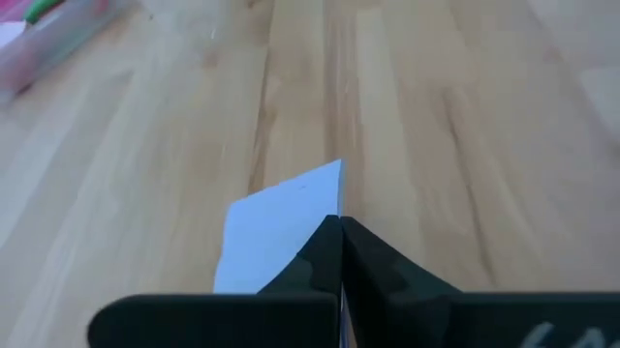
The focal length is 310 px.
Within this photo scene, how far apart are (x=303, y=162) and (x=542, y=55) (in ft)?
0.505

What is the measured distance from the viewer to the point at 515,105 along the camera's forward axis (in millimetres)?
169

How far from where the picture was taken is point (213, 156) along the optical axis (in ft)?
0.690

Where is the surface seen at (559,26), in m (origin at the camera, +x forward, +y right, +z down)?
(0.191, 0.152, -0.093)

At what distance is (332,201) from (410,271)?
6.1 cm

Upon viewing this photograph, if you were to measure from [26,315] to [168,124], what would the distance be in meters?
0.147

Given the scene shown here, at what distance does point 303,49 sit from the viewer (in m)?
0.246

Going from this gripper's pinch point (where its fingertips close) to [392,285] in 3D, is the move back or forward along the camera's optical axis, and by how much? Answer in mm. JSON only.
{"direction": "back", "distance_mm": 49}

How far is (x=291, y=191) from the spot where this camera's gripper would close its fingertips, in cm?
4.2

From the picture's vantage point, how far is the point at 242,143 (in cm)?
20.9

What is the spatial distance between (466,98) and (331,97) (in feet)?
0.270

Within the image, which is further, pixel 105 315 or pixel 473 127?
pixel 473 127

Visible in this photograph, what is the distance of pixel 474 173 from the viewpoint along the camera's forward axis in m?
0.155

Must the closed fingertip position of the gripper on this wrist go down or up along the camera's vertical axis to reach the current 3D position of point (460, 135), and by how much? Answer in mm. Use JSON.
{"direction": "up", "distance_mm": 41}

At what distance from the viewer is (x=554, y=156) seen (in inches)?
5.87

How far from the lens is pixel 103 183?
0.226 meters

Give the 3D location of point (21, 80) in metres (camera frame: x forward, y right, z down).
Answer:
(0.334, -0.313, -0.104)

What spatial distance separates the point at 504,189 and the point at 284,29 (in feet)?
0.701

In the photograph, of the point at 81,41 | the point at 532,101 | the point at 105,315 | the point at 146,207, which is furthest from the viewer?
the point at 81,41

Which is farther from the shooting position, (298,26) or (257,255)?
(298,26)

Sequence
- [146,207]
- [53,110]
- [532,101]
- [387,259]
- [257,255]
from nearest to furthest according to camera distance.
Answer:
[387,259]
[257,255]
[532,101]
[146,207]
[53,110]

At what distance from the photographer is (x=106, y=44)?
34.6cm

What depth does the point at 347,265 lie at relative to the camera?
0.088 meters

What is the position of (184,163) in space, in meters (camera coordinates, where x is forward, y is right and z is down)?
(0.214, -0.087, -0.009)

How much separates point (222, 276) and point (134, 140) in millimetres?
151

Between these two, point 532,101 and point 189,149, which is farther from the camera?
point 189,149

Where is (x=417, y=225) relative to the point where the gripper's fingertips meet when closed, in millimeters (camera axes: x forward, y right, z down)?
(40, 40, 4)
